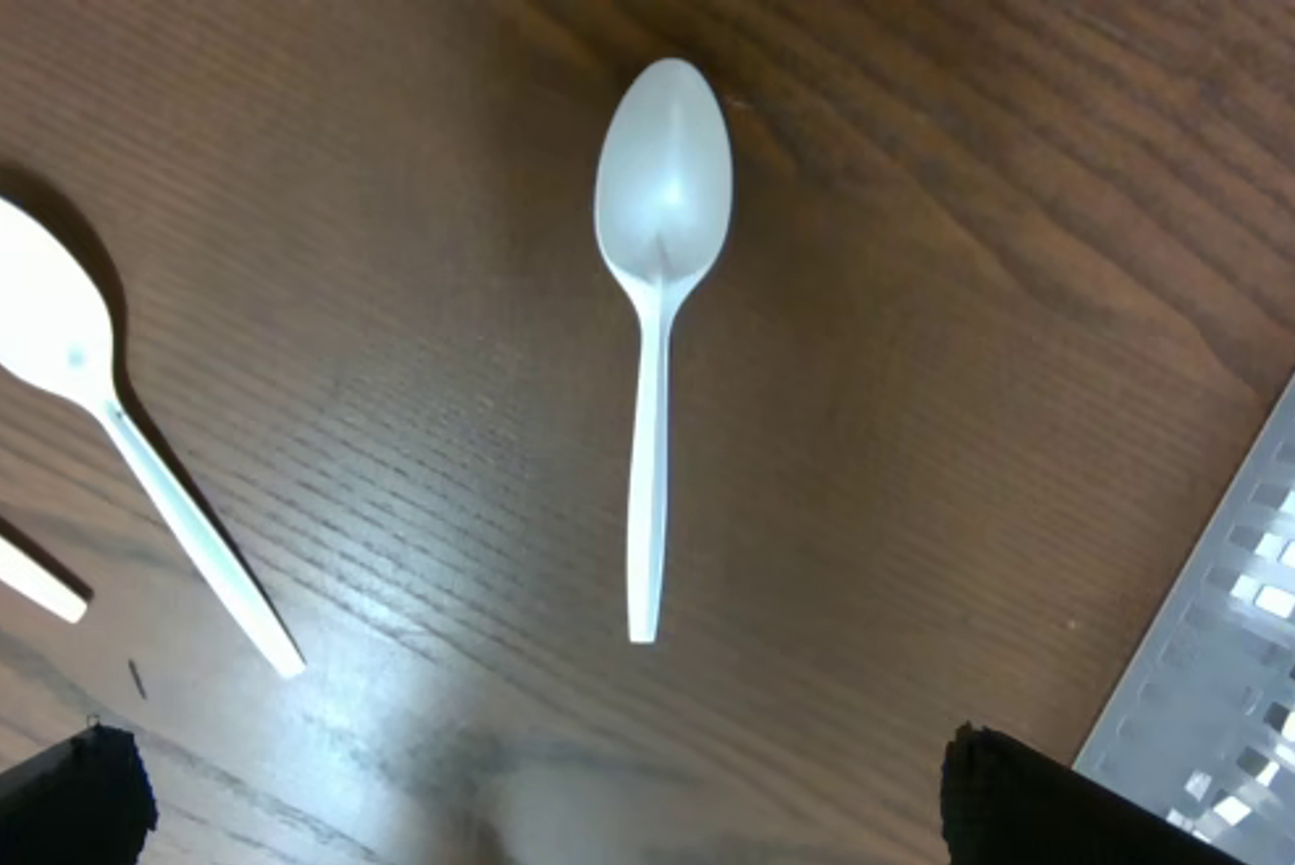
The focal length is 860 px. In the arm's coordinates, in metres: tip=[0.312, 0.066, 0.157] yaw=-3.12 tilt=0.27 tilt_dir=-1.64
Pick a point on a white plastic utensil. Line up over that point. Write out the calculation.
White plastic utensil: pixel (665, 166)
Where the gripper would land: (517, 480)
Error right in the picture ≈ 0.040 m
Error up in the picture ≈ 0.090 m
Picture right, in the arm's axes = (cos(yaw), sin(yaw)) = (cos(-3.12), sin(-3.12)) = (-1.000, -0.022)
Picture up, in the arm's axes = (-sin(yaw), cos(yaw)) = (0.022, -1.000)
Move = error right × picture right + error up × picture up = 0.040 × (-1.000, -0.022) + 0.090 × (0.022, -1.000) = (-0.038, -0.091) m
Goal = tip + move = (0.312, 0.066) + (-0.038, -0.091) = (0.274, -0.025) m
Length of the move = √((-0.038)² + (-0.091)²) = 0.099 m
Already lined up (within 0.02 m)? 0.099 ≥ 0.02, so no
